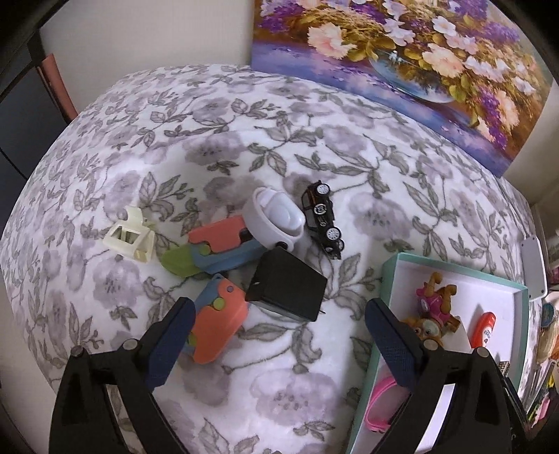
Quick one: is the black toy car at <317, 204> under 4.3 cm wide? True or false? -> true
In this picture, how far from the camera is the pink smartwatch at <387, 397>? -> 13.9 cm
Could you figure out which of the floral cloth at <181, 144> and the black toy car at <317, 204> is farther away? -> the floral cloth
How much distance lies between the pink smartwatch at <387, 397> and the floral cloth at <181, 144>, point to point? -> 36.0 cm
